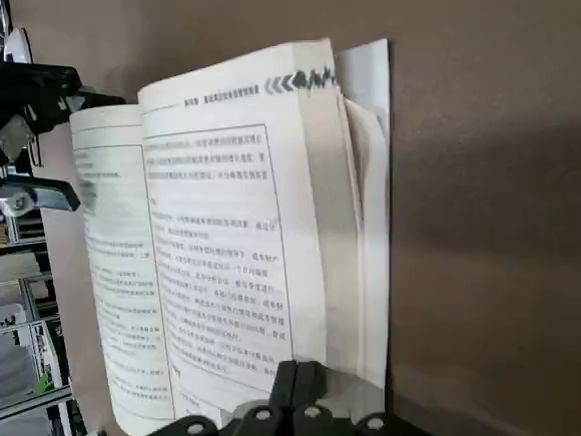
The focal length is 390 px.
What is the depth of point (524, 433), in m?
0.10
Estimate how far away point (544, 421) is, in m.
0.10
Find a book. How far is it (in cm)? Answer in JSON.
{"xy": [221, 194], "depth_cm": 16.3}
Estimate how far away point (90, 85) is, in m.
0.41
